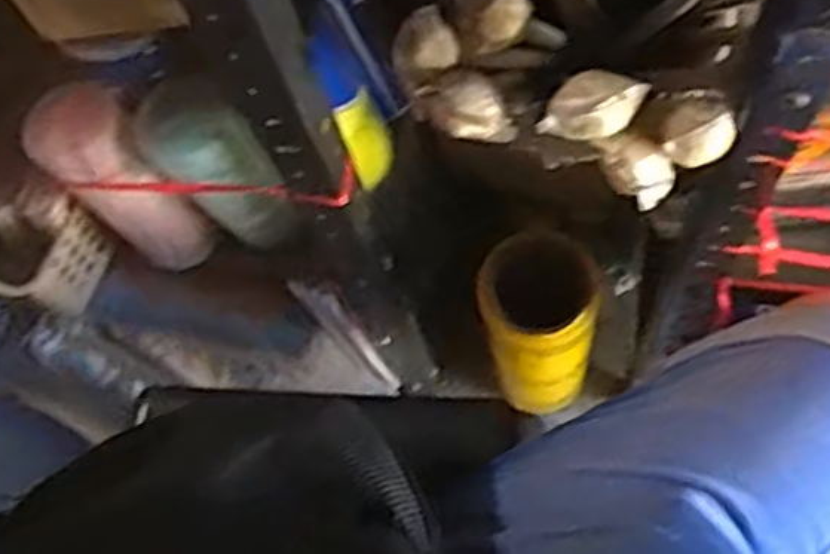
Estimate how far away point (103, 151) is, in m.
0.623
